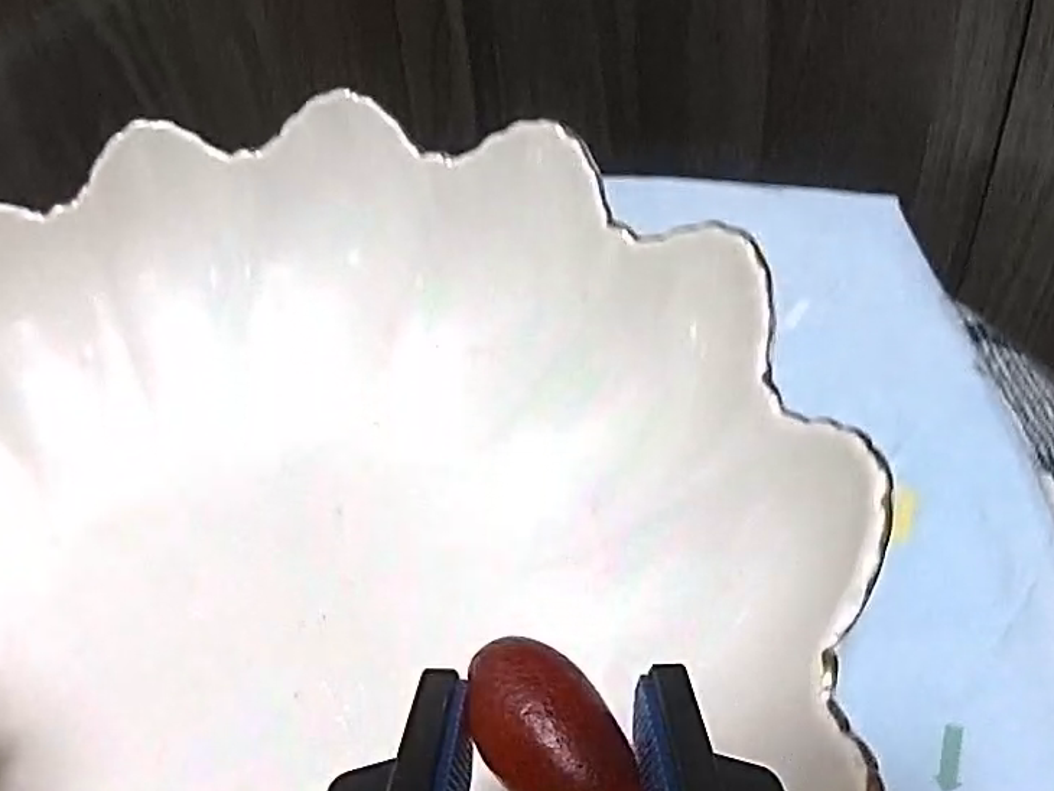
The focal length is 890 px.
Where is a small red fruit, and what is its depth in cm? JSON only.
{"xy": [553, 745], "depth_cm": 10.3}
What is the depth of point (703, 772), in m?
0.09
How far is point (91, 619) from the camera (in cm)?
20.5
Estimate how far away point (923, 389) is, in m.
0.23
